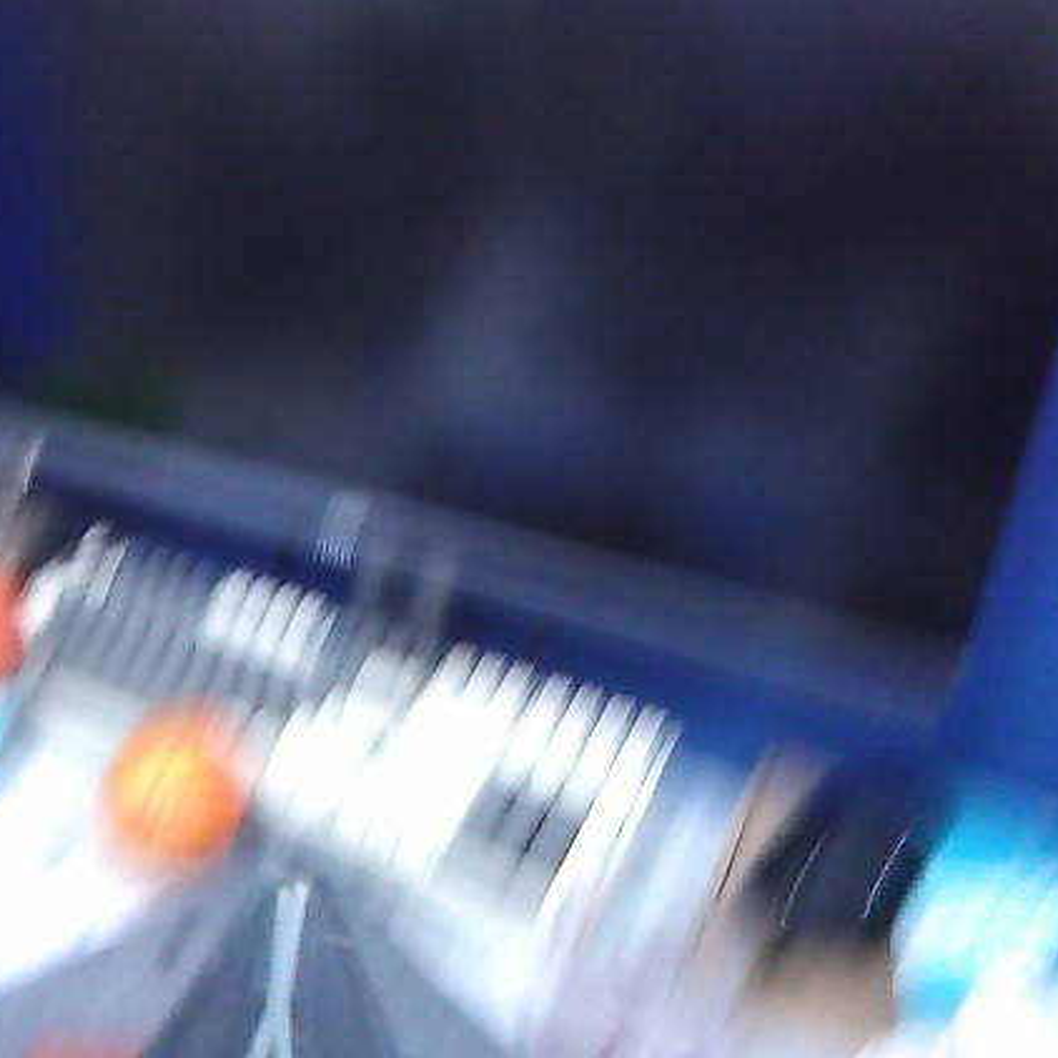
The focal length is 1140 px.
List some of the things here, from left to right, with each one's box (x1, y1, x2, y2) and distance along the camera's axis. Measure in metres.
1. white dish rack: [30, 529, 679, 1033]; 0.636 m
2. orange fruit: [100, 707, 248, 867]; 0.584 m
3. black object: [747, 770, 948, 945]; 0.569 m

